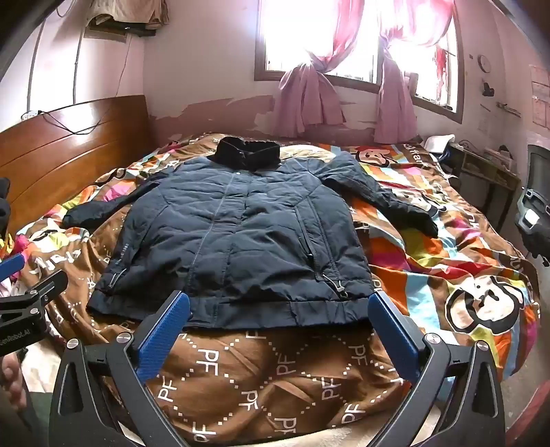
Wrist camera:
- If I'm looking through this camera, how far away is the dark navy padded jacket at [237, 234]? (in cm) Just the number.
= 40.8
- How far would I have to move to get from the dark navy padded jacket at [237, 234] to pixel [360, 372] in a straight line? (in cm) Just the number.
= 32.3
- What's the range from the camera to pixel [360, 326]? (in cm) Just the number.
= 27.1
